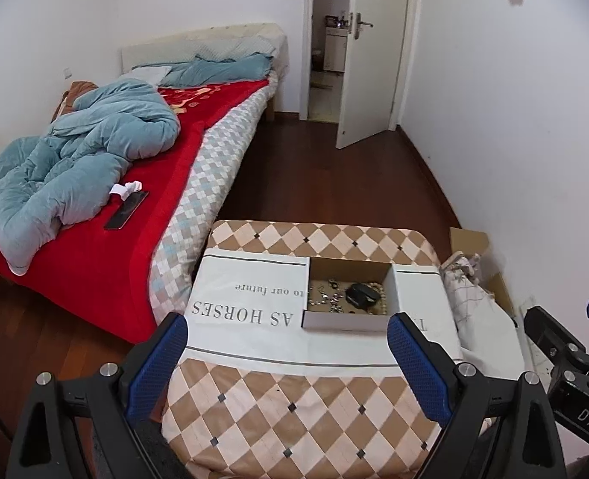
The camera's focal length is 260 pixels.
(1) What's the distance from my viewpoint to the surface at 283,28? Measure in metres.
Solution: About 1.67 metres
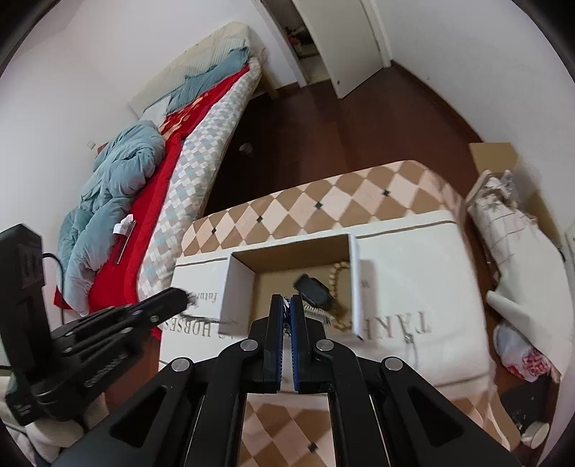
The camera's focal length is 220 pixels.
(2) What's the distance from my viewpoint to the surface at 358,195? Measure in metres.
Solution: About 0.36 metres
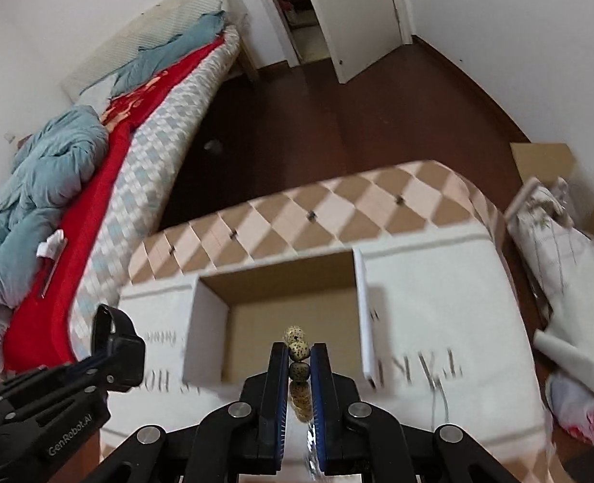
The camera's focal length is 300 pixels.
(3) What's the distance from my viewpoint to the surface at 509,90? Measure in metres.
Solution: About 0.85 metres
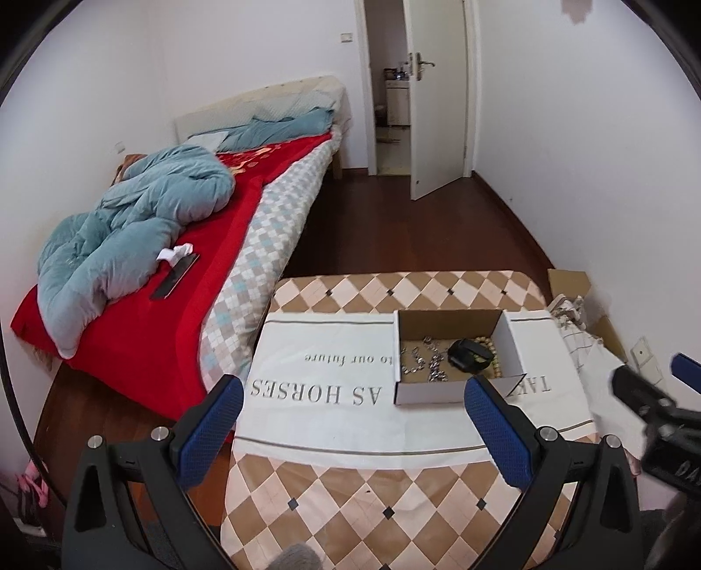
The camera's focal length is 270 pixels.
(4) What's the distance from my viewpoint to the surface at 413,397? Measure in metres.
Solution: About 0.34 metres
